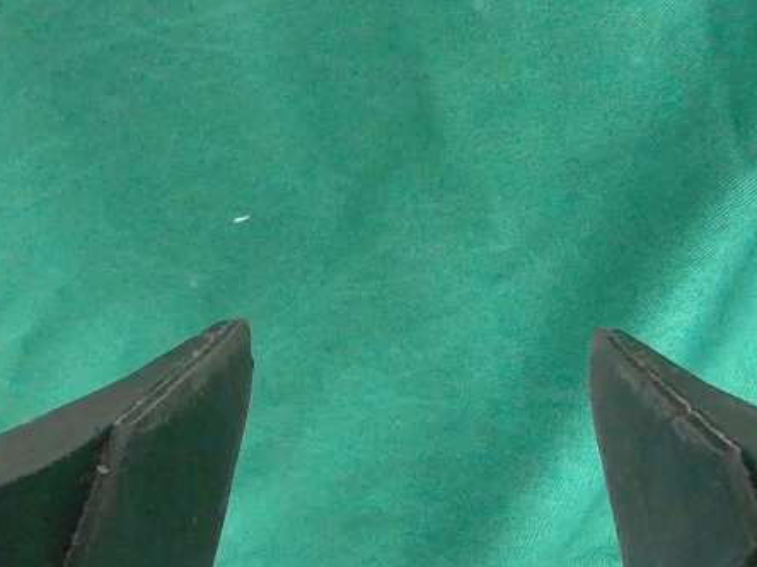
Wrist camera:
From the lens, the cloth @ (432, 99) is about 6.9 inches away.
